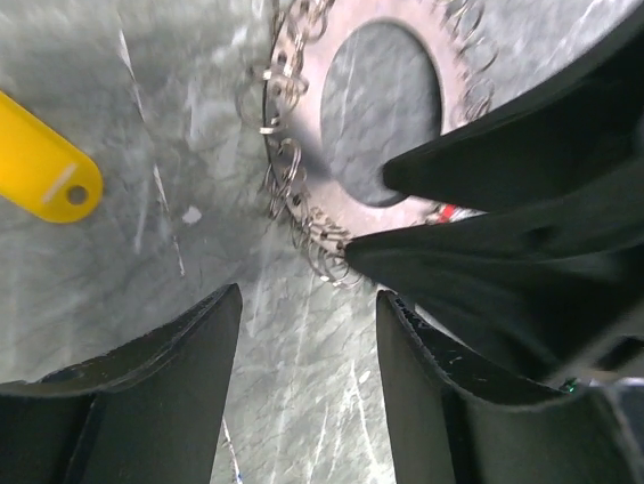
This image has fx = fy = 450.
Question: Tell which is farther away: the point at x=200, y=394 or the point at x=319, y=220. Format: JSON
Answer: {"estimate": "point at x=319, y=220"}

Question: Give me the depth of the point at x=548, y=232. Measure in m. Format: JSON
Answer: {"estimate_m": 0.103}

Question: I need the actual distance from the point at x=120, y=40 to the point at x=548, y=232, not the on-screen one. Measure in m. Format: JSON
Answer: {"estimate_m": 0.131}

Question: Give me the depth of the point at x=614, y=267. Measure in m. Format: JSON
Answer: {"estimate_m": 0.096}

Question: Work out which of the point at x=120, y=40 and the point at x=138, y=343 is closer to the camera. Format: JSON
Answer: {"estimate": "point at x=138, y=343"}

